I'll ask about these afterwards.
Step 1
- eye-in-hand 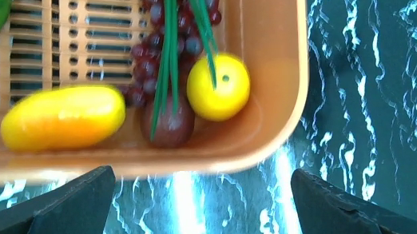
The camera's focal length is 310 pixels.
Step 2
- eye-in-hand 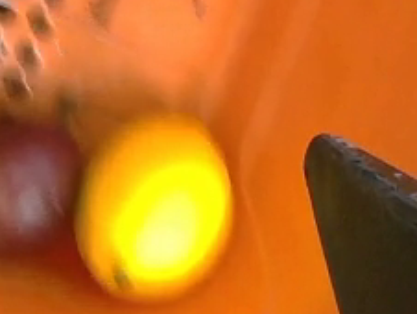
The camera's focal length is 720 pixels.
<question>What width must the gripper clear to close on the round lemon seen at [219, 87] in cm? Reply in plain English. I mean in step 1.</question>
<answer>For the round lemon seen at [219, 87], the width is 6.2 centimeters.</answer>
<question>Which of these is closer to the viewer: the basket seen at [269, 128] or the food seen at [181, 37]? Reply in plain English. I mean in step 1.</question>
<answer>Of the basket seen at [269, 128] and the food seen at [181, 37], nearest the camera position is the basket.</answer>
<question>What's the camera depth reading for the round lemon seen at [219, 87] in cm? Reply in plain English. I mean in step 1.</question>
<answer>The round lemon seen at [219, 87] lies at roughly 28.3 centimeters from the camera.</answer>
